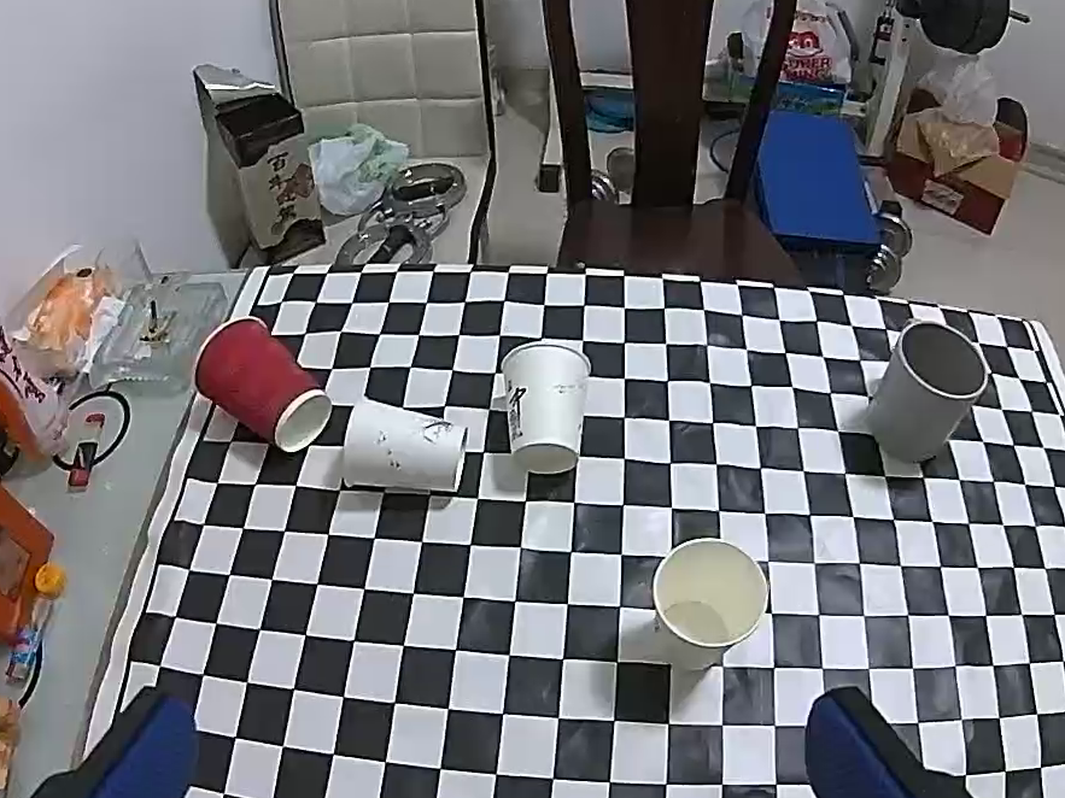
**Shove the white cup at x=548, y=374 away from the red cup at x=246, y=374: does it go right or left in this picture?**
Right.

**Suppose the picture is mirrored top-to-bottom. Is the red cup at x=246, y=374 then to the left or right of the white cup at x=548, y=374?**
Left.

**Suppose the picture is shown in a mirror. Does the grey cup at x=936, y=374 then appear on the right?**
No.

